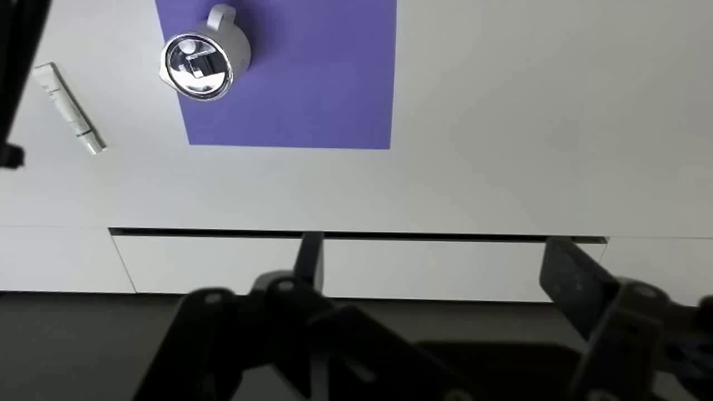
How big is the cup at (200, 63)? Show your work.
Physical size: about 12.0 cm
Edge pixels: (170, 86), (243, 33)
Apparent size = sqrt((243 - 170)^2 + (86 - 33)^2) = 90 px
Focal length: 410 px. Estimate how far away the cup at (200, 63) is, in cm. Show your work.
Distance = focal length * physical size / apparent size = 410 * 12.0 / 90 = 54.7 cm
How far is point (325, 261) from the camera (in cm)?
80.9
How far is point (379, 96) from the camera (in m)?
0.615
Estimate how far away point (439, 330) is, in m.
0.827
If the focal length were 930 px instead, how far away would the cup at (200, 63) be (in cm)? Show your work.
Distance = focal length * physical size / apparent size = 930 * 12.0 / 90 = 124.0 cm
